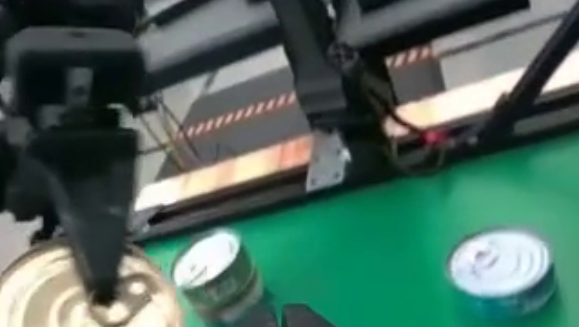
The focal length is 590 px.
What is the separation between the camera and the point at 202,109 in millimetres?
3564

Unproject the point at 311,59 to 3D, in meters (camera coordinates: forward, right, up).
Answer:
(0.653, 0.021, 0.110)

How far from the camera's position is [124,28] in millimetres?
379

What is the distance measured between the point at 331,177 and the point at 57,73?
0.505 metres

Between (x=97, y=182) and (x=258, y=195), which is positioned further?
(x=258, y=195)

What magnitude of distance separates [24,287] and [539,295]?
401 mm

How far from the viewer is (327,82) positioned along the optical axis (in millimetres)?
665

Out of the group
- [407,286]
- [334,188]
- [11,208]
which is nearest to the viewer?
[11,208]

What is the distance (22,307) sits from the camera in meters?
0.242

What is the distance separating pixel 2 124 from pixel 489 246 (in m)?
0.409

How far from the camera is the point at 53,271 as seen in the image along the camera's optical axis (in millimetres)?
258

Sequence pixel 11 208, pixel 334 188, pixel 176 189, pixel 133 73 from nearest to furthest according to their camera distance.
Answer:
pixel 133 73
pixel 11 208
pixel 334 188
pixel 176 189

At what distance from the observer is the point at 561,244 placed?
21.29 inches

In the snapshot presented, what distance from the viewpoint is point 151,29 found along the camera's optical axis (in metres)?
1.278

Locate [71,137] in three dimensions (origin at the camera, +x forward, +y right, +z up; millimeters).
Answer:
(276, -105, 13)

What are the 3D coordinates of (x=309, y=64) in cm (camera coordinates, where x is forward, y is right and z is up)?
(65.6, 1.9, 10.5)

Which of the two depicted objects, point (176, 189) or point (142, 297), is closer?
point (142, 297)

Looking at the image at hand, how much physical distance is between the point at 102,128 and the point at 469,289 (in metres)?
0.342

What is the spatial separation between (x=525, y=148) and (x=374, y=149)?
16.2cm

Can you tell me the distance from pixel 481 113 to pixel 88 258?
58.4cm

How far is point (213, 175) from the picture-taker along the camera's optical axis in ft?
2.975

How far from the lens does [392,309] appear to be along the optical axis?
54.9cm

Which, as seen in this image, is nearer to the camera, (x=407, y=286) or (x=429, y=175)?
(x=407, y=286)
